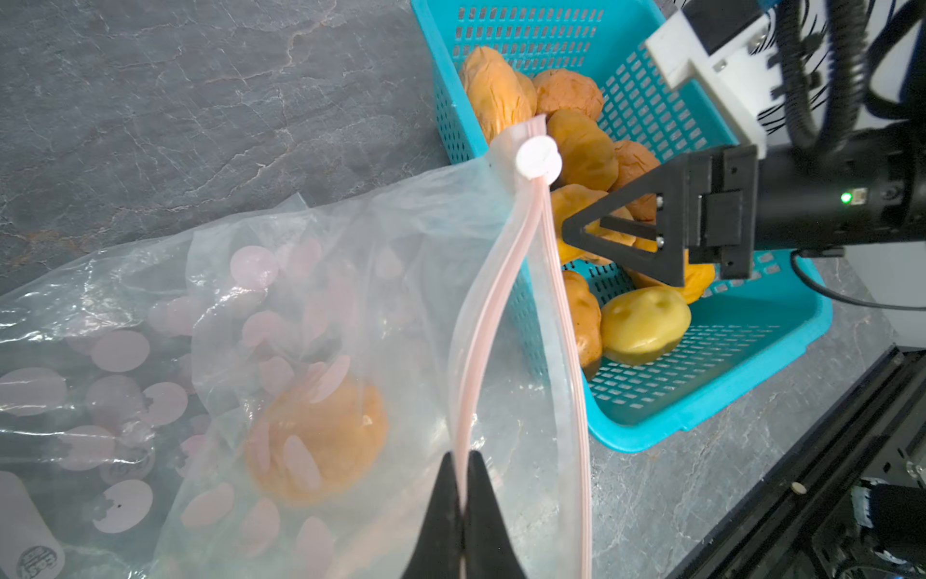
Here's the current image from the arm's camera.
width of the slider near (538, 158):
18 mm
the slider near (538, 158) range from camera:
124 mm
